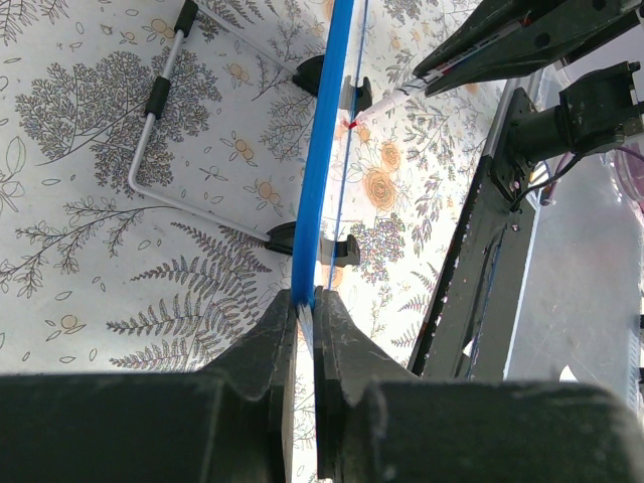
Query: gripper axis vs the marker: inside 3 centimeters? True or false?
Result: false
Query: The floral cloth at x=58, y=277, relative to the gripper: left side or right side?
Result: left
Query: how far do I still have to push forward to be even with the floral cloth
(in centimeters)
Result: approx. 5.2 centimeters
